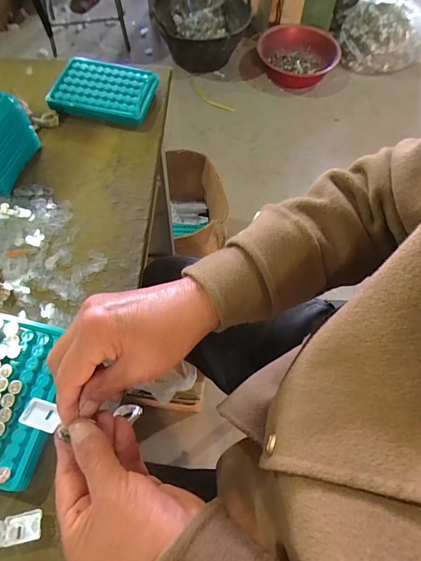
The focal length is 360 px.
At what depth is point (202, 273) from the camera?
0.269 meters

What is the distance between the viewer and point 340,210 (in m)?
0.293

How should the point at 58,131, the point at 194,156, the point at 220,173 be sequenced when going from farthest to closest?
the point at 220,173, the point at 194,156, the point at 58,131

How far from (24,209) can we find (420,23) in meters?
1.870

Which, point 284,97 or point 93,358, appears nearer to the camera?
point 93,358

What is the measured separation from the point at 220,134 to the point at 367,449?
1467 millimetres

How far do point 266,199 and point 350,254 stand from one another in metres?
1.171

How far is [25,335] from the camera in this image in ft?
1.091

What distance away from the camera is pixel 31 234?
40.5cm

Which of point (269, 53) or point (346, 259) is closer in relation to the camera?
point (346, 259)

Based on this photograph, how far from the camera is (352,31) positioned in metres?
1.648

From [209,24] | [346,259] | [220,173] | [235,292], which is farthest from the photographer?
[209,24]

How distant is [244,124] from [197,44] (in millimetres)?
367

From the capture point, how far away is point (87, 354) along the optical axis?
236 mm

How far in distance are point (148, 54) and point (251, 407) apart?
183.8 centimetres

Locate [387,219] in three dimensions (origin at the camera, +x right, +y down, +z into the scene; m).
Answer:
(0.141, -0.049, 0.290)

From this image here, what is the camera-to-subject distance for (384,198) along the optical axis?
290mm

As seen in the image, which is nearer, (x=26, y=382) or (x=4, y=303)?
(x=26, y=382)

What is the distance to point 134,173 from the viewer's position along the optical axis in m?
0.454

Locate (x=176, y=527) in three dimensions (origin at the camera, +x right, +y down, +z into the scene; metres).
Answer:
(-0.019, 0.142, 0.209)

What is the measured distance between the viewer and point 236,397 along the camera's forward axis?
40.7cm

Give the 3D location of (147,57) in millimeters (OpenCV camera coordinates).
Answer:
(-304, -1079, 1758)

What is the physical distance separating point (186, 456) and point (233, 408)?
64.2 cm
